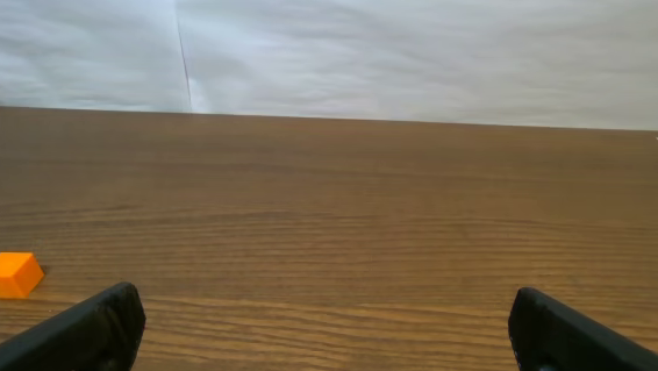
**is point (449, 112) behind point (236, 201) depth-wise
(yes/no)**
yes

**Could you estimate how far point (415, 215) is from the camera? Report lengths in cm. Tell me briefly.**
Point (415, 215) sits about 41.3 cm away.

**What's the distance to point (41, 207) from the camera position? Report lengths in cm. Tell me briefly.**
Point (41, 207) sits about 40.0 cm away.

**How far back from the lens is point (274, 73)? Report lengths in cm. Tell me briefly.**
I'd estimate 58.9 cm.

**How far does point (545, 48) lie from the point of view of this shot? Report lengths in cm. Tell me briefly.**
The camera is 55.9 cm from point (545, 48).

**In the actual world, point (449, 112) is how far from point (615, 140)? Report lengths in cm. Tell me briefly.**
approx 26.2 cm

